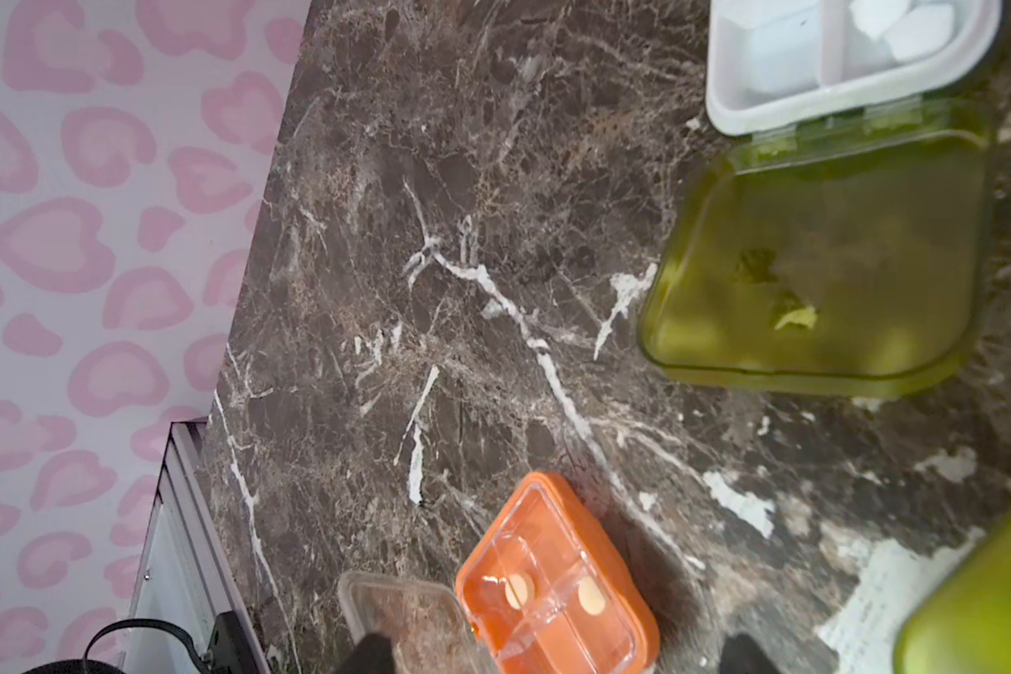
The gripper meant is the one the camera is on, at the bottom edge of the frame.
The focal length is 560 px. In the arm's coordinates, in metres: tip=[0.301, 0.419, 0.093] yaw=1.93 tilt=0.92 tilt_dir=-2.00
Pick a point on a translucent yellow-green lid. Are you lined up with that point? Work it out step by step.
Translucent yellow-green lid: at (818, 280)
Where the gripper would land if lowered straight down: (757, 574)
Error right in the picture ≈ 0.021 m
Error up in the picture ≈ 0.075 m
Picture right, in the arm's axes = (cos(yaw), sin(yaw)) = (cos(1.93), sin(1.93)) = (-0.352, 0.936)
Picture up, in the arm's axes = (-sin(yaw), cos(yaw)) = (-0.936, -0.352)
Move = error right · picture right + error up · picture up = 0.021 · (-0.352, 0.936) + 0.075 · (-0.936, -0.352) = (-0.078, -0.007) m
Target = tip + move = (0.301, 0.419) + (-0.078, -0.007) = (0.223, 0.412) m
Distance to move = √((-0.078)² + (-0.007)²) = 0.078 m
Lined up (within 0.02 m)? 0.078 ≥ 0.02, so no
